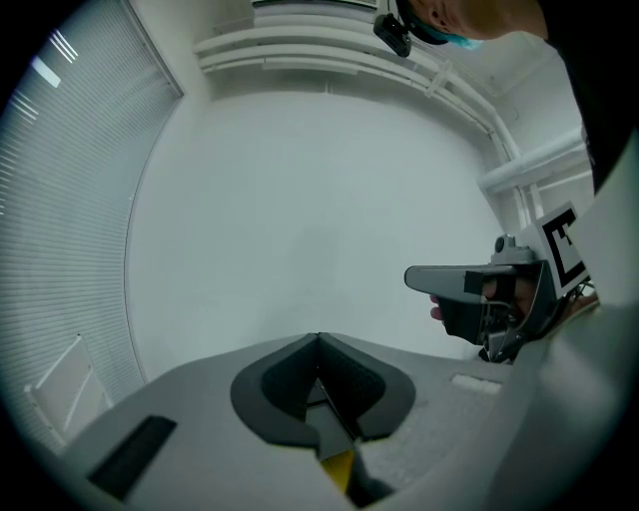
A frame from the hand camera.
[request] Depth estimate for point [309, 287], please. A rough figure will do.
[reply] 81 cm
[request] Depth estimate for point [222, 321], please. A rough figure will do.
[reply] 71 cm
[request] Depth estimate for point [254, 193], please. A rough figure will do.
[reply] 81 cm
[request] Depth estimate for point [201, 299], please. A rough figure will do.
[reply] 69 cm
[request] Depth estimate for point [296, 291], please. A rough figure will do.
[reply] 80 cm
